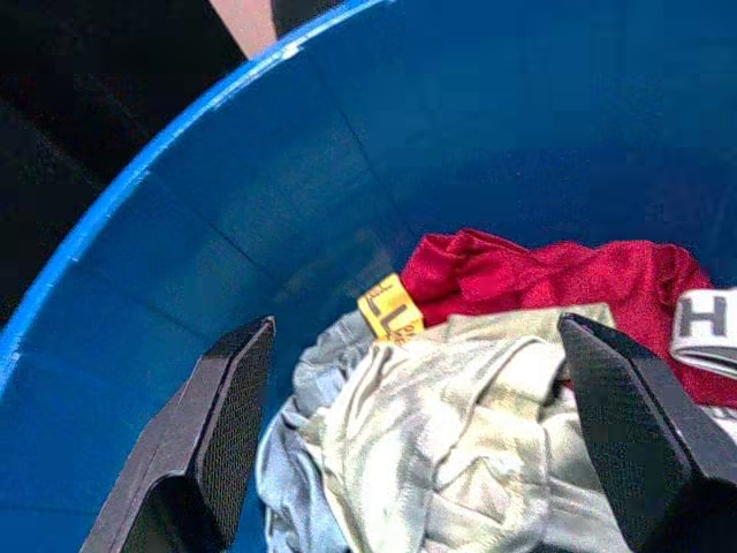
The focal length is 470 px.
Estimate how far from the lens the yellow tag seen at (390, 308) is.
Looks like 27.7 cm.
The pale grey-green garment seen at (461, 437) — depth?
Maybe 17.5 cm.
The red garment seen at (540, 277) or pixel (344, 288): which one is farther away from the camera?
Pixel (344, 288) is further.
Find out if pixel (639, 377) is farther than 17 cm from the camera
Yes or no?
No
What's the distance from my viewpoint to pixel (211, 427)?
It's about 7.3 cm away.
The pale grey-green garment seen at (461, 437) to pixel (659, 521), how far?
That's roughly 10.8 cm.
